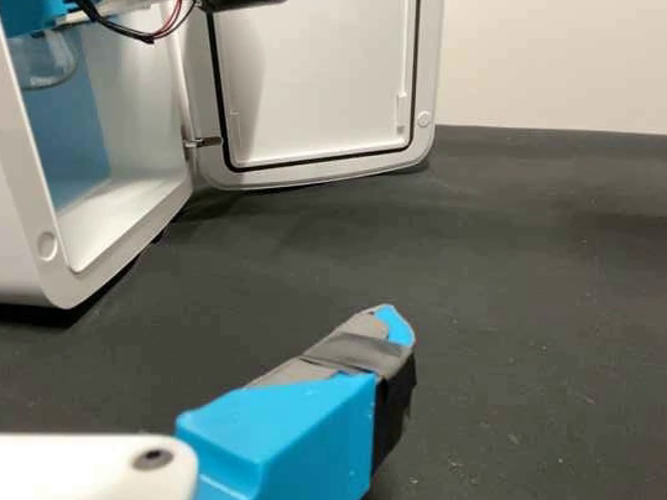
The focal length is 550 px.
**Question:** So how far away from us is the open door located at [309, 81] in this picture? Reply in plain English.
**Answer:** Measured from the camera, the open door located at [309, 81] is 0.576 meters away.

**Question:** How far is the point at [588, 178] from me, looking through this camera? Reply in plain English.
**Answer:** Measured from the camera, the point at [588, 178] is 0.604 meters away.

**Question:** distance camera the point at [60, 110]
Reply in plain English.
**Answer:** The range from the camera to the point at [60, 110] is 0.483 meters.

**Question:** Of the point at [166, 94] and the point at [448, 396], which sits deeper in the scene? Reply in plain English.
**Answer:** Ranking the point at [166, 94] and the point at [448, 396] by depth, the farther comes out as the point at [166, 94].

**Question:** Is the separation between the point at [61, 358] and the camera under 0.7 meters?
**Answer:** Yes.

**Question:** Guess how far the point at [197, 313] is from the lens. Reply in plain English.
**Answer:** Relative to the camera, the point at [197, 313] sits at a depth of 0.380 meters.

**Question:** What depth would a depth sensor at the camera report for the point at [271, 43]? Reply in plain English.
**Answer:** The scene depth at the point at [271, 43] is 0.548 meters.

